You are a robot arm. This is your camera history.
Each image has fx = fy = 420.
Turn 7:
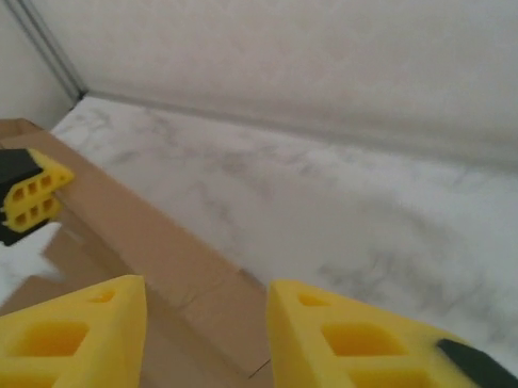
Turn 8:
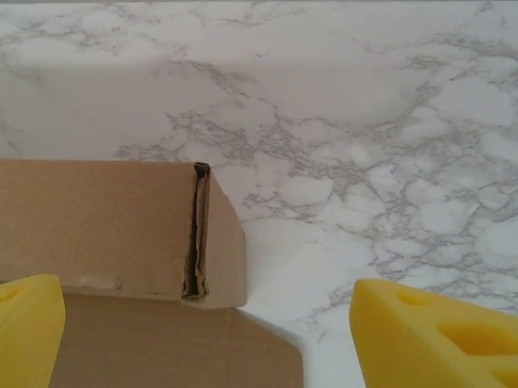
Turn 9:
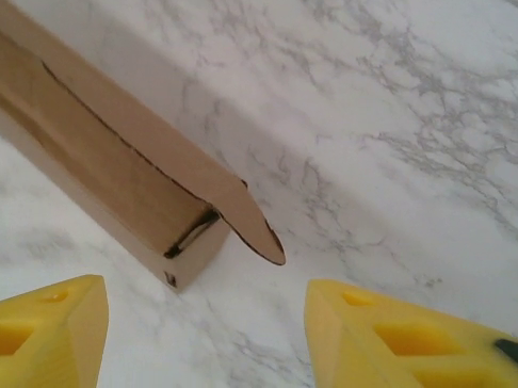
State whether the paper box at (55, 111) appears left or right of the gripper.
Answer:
left
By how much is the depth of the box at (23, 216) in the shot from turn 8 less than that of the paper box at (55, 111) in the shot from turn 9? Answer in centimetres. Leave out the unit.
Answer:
4
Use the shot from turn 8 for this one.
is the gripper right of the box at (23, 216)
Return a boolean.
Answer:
true
